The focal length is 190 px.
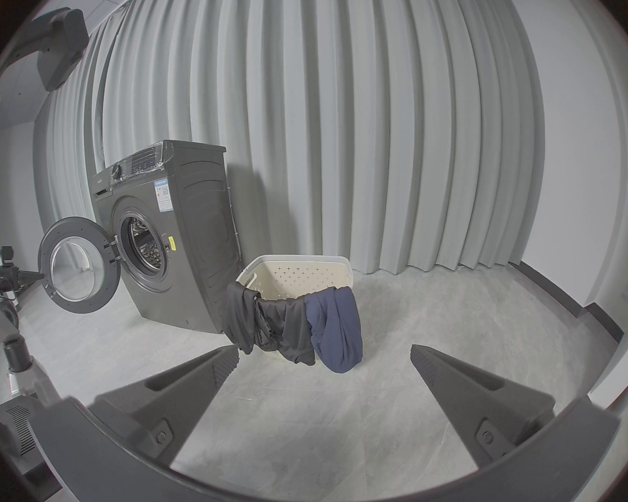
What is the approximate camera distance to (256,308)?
53.1 centimetres

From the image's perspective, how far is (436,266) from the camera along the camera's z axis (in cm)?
127.8

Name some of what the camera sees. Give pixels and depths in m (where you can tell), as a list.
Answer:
- black garment (269, 326): 0.535 m
- grey washing machine (170, 229): 0.568 m
- dark skirting (571, 303)
- navy garment (335, 326): 0.480 m
- cream laundry basket (298, 273): 0.769 m

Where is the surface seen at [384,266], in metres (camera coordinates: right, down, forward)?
(0.486, 0.109, 1.226)

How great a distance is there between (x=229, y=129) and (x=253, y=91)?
254mm

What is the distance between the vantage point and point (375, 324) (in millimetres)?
820

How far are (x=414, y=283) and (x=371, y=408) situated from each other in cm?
83.1

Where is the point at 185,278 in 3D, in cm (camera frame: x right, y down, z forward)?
(-51.2, 10.8, 65.1)

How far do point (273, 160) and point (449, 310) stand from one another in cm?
127.7

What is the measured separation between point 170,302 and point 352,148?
122.1 cm

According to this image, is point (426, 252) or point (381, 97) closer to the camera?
point (381, 97)

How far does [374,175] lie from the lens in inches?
37.62

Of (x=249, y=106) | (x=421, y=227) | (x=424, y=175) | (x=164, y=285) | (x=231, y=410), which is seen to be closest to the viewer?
(x=231, y=410)

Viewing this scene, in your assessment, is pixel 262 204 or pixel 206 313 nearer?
pixel 206 313

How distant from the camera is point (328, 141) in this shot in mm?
929

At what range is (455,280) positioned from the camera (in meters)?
1.087

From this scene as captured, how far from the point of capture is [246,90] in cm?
84.5

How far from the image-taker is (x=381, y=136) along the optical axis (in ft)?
2.877
